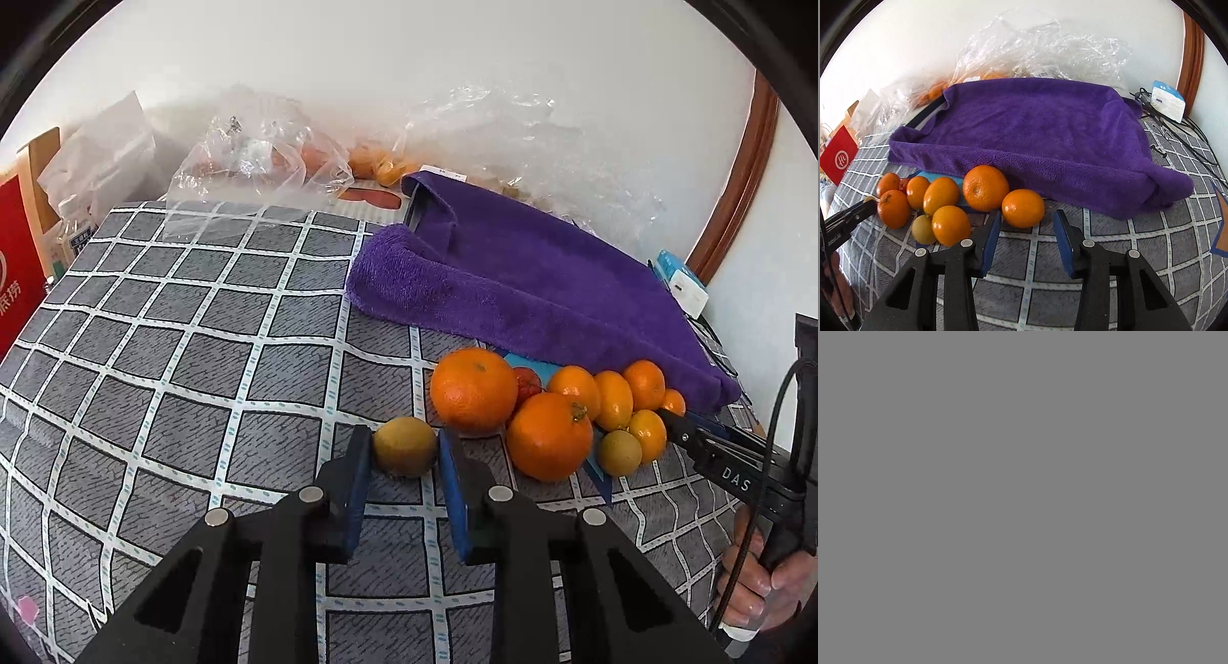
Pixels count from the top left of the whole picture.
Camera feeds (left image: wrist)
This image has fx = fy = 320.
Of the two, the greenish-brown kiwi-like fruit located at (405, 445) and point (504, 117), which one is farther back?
point (504, 117)
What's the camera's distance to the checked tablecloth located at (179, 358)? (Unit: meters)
~0.129m
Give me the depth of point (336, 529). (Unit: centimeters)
~6.8cm
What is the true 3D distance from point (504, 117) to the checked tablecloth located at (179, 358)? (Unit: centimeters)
~43.9cm
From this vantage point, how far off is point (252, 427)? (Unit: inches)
~4.7in
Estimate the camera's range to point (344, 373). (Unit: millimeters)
~146mm
